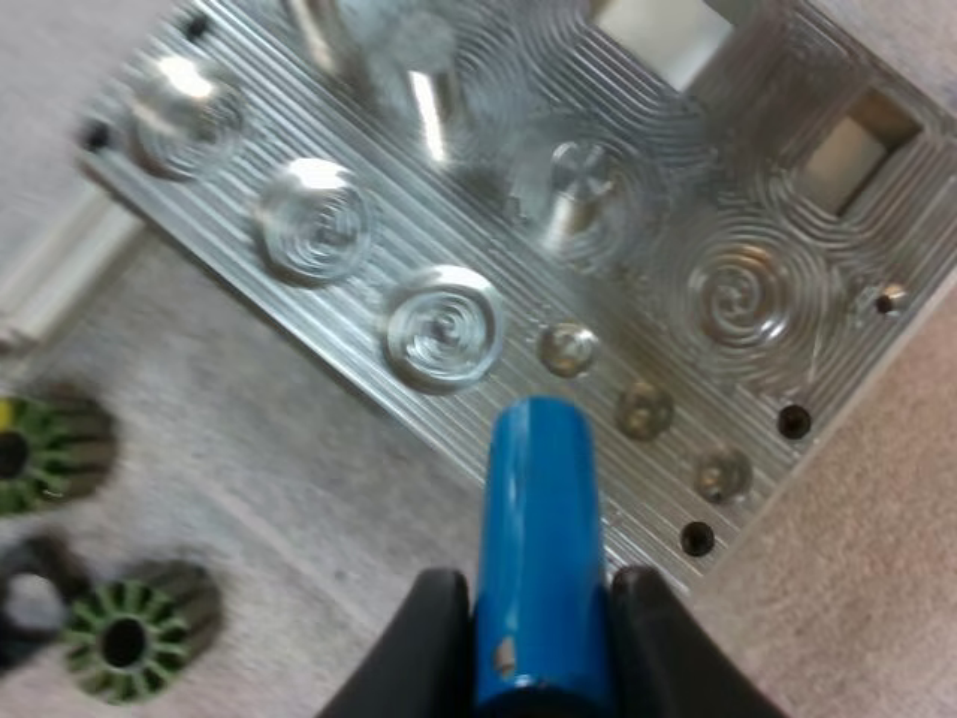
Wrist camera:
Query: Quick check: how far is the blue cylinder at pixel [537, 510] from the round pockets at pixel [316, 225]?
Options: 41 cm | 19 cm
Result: 19 cm
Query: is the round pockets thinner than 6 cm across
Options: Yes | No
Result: Yes
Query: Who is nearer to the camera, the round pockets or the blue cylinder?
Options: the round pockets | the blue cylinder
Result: the blue cylinder
